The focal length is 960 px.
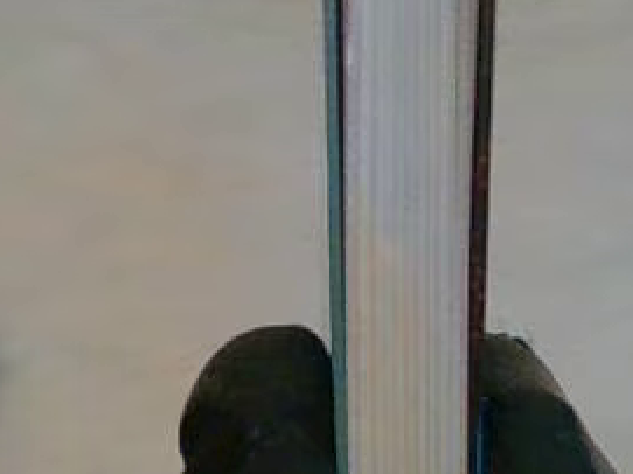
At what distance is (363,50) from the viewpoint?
7.4 cm

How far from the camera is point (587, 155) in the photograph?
505 mm

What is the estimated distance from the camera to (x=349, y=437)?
6.8 centimetres

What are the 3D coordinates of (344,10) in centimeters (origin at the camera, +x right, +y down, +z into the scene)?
(0.2, -1.8, 7.6)

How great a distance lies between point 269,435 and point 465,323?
18 millimetres

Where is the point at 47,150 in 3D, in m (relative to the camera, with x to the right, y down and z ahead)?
(-0.154, -0.049, 0.544)

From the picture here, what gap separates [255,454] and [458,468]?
1.6 cm

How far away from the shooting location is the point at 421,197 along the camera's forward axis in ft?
0.23

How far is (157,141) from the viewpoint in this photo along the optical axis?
1.784 feet

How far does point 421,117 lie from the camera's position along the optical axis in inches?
2.85

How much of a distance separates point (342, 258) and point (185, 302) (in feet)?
1.19

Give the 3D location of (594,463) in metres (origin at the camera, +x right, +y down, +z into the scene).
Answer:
(0.021, 0.017, 0.071)

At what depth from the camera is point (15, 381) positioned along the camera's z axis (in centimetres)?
39.0

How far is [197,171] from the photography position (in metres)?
0.52

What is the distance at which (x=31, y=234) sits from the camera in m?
0.48
